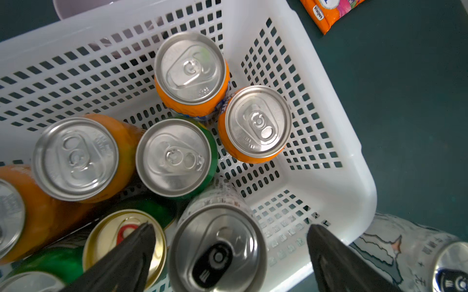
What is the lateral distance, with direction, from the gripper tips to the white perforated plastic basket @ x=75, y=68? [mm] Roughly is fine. That's 148 millimeters to the left.
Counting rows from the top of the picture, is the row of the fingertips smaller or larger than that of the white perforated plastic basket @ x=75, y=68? The row number is larger for the fingertips.
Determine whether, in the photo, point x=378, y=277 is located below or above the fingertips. Point x=378, y=277 appears below the fingertips in the photo.
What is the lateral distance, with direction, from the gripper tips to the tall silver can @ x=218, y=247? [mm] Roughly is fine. That's 7 millimeters to the left.
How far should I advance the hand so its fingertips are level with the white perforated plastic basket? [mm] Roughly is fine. Approx. 105 millimeters.
